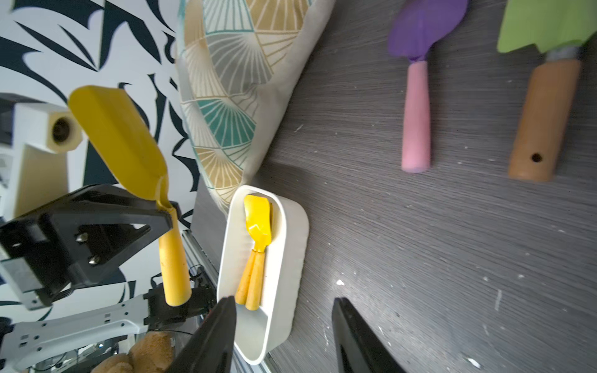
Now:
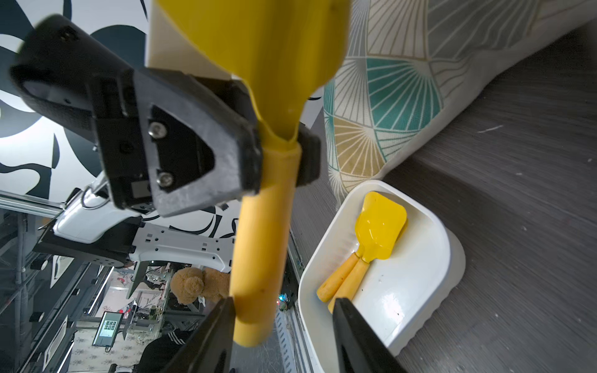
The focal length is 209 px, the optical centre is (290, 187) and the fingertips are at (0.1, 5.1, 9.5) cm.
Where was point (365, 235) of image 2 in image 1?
[255, 231]
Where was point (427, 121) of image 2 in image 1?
[252, 134]
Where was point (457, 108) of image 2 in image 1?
[272, 120]
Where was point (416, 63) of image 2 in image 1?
[223, 99]
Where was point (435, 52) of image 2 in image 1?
[228, 91]
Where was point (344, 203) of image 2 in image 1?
[229, 212]
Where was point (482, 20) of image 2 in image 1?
[244, 69]
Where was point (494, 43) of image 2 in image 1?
[259, 80]
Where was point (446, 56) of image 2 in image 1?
[237, 92]
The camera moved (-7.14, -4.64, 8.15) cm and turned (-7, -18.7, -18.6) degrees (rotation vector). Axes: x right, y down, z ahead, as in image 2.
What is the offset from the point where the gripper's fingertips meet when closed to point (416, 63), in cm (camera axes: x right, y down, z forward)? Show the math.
In image 1: (223, 99)
Lens distortion: small
With the camera's turn undone = (223, 99) rotated by (7, 18.7, 18.6) degrees = (327, 64)
Disparity in x = 327 - 416 = -89 px
Pixels from centre = 327 - 290 = 37 px
Depth = (focal length * move right - pixels from centre * move ahead) / disparity = (209 * (-7.14) - 37 * 8.15) / (-89) = (-1492.26 - 301.55) / (-89) = -1793.81 / (-89) = 20.2 cm
Right of the camera ≈ 12.3 cm
Down from the camera ≈ -11.3 cm
Offset = (right, down, depth) - fingertips = (12.3, -11.3, 20.2) - (0.1, 5.1, 9.5) = (12.2, -16.4, 10.7) cm
Between the fingers? no
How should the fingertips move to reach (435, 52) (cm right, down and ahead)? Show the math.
In image 1: (228, 91)
Lens distortion: small
With the camera's turn undone = (228, 91) rotated by (7, 18.7, 18.6) degrees = (335, 56)
Disparity in x = 335 - 435 = -100 px
Pixels from centre = 335 - 290 = 45 px
Depth = (focal length * move right - pixels from centre * move ahead) / disparity = (209 * (-7.14) - 45 * 8.15) / (-100) = (-1492.26 - 366.75) / (-100) = -1859.01 / (-100) = 18.6 cm
Right of the camera ≈ 12.9 cm
Down from the camera ≈ -11.2 cm
Offset = (right, down, depth) - fingertips = (12.9, -11.2, 18.6) - (0.1, 5.1, 9.5) = (12.8, -16.3, 9.1) cm
Between the fingers? no
